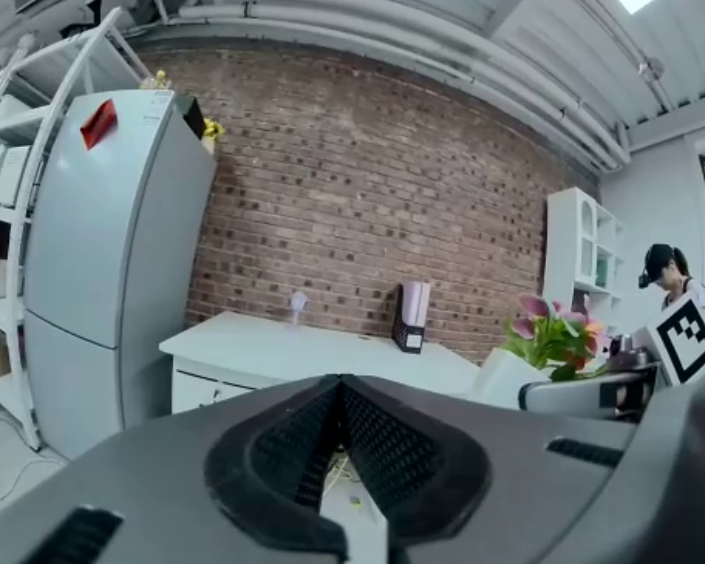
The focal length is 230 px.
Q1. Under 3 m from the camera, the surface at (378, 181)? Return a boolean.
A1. True

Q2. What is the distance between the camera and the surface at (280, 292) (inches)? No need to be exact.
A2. Roughly 47 in

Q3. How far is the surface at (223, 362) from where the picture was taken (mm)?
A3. Roughly 600 mm

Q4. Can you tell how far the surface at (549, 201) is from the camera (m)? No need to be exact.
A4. Roughly 1.54 m

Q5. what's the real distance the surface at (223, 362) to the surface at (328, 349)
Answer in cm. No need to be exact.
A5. Roughly 42 cm

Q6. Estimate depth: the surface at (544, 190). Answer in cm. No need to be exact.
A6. Roughly 156 cm

